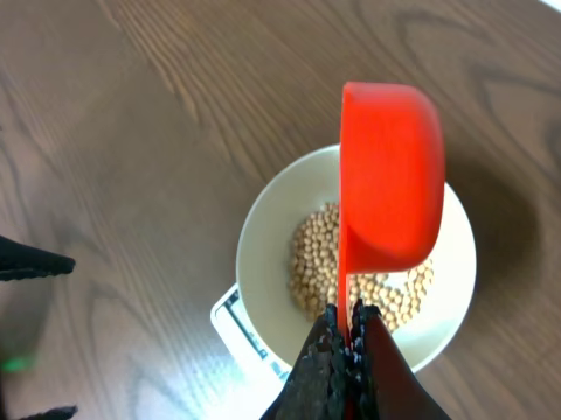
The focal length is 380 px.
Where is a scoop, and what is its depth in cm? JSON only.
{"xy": [392, 165], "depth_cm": 9.5}
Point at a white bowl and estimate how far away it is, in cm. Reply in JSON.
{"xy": [303, 187], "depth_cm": 30.6}
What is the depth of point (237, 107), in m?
0.44
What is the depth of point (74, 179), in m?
0.48
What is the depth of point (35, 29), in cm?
58.3
